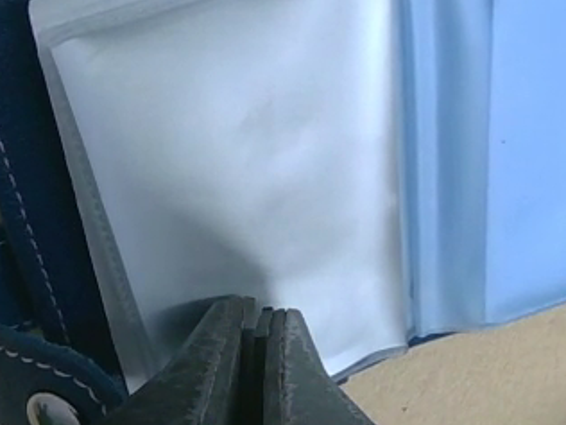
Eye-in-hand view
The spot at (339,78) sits 0.133 m from the camera.
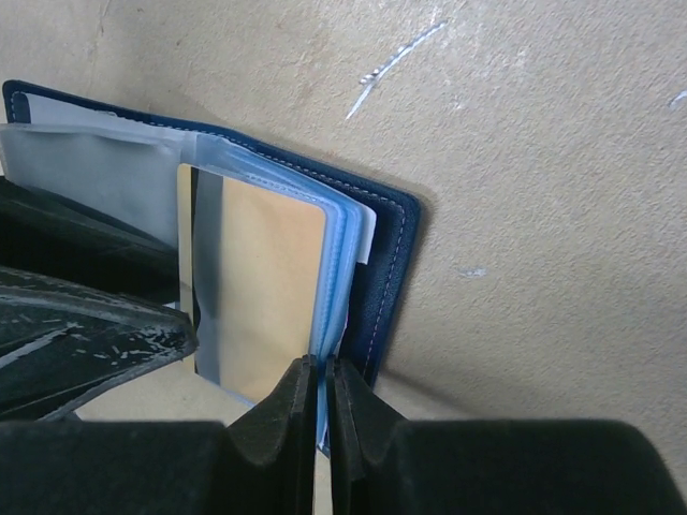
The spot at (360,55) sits 0.127 m from the camera.
